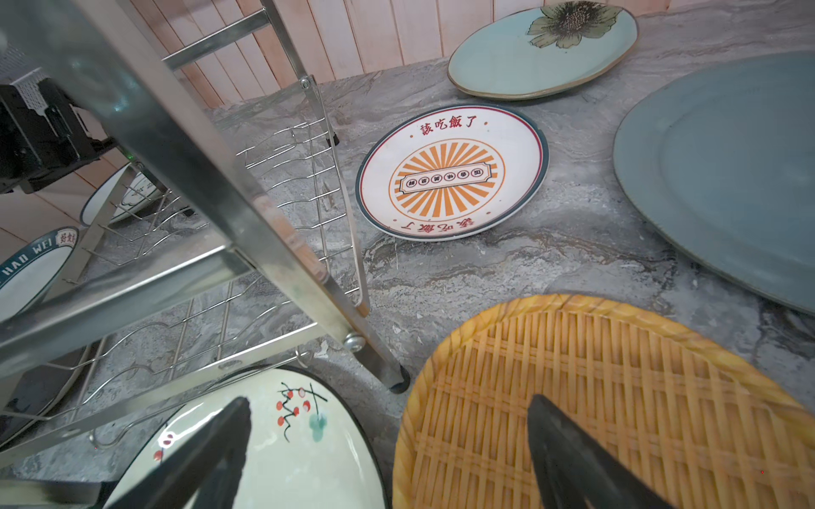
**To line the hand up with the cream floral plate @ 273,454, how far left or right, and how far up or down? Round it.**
Roughly 7 cm to the left and 11 cm down.

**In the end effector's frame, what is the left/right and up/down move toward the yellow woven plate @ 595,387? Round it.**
Aligning the claw with the yellow woven plate @ 595,387 in the end effector's frame takes 11 cm to the right and 4 cm down.

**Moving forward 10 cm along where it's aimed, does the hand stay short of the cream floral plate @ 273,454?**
No.

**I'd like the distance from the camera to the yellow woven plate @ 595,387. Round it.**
15 cm from the camera.

